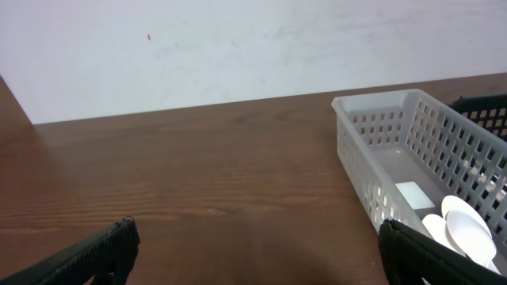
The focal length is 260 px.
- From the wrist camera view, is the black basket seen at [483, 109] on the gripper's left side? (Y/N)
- N
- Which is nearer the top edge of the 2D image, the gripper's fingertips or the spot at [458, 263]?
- The gripper's fingertips are nearer the top of the 2D image than the spot at [458, 263].
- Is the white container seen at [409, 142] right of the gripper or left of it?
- My answer: right.
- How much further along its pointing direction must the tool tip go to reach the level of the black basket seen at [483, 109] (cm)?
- 25.1 cm forward.
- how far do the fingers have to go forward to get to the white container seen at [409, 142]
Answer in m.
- Estimated 0.273 m.
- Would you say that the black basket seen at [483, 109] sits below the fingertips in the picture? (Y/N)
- N.
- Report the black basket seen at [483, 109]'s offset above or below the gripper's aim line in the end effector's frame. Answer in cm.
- You'd move 3.6 cm down.
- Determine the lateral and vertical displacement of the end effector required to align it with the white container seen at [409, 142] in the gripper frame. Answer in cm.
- Go 22.8 cm right and 9.4 cm down.
